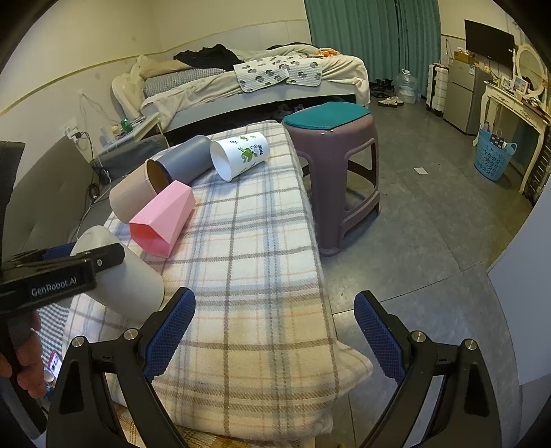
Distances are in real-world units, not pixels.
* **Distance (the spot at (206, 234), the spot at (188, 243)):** 28 mm.
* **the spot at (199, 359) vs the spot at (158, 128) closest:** The spot at (199, 359).
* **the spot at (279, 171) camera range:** 331 mm.
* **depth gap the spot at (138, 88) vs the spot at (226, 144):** 1050 mm.
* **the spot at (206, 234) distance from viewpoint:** 265 mm.
